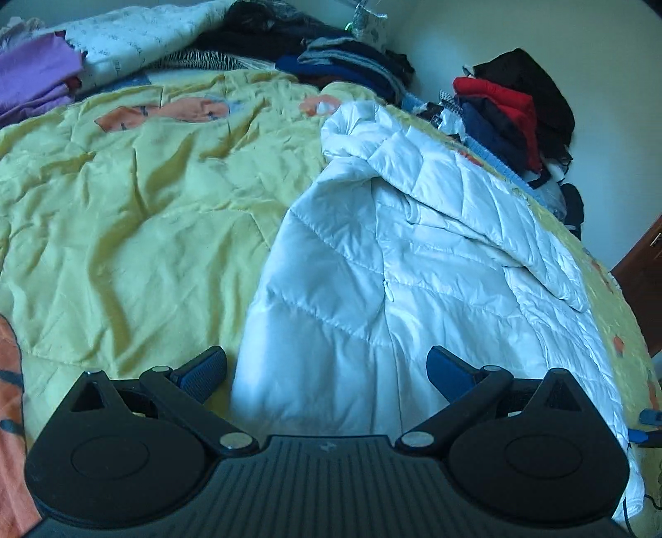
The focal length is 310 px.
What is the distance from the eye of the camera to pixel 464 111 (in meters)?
1.441

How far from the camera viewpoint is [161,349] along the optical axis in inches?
5.18

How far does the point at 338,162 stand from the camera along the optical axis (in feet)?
0.846

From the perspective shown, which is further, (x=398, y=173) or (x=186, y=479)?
(x=398, y=173)

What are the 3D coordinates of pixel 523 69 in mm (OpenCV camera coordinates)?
(1177, -1239, 1250)

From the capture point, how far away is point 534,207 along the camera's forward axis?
0.707 meters

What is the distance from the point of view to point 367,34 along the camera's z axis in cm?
162.1

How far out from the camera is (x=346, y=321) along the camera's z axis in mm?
168

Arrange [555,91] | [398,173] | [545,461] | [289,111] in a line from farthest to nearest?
[555,91], [289,111], [398,173], [545,461]

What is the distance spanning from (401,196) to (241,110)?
0.818 feet

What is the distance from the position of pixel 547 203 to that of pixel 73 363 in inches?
81.37

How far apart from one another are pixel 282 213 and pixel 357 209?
0.200ft

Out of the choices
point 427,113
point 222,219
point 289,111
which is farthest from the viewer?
point 427,113

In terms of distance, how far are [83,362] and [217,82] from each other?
490 millimetres

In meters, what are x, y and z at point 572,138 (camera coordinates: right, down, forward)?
(1.786, -0.999, 1.539)

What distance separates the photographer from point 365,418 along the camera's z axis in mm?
135

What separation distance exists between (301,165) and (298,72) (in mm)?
478

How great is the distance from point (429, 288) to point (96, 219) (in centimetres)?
24.6

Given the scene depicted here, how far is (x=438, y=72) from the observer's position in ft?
6.811

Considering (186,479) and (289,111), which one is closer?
(186,479)

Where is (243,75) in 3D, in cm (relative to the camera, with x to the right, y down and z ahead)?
(-15.4, -37.1, 47.1)

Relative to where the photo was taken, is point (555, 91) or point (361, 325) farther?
point (555, 91)

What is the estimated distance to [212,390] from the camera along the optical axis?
0.392 feet
